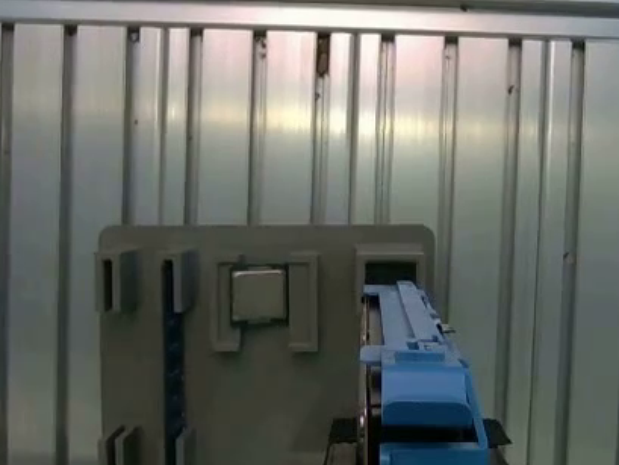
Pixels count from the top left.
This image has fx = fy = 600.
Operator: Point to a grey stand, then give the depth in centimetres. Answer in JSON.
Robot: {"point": [195, 344], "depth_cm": 38.2}
